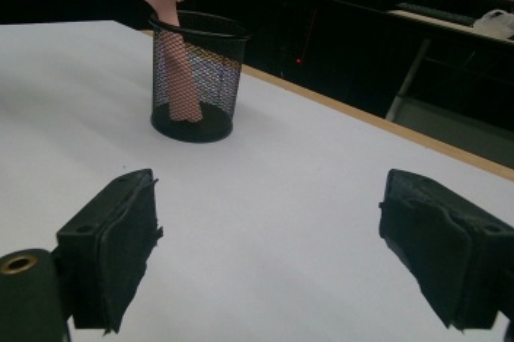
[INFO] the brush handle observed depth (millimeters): 265
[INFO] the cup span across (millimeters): 76
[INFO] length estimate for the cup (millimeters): 121
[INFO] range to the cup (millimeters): 267
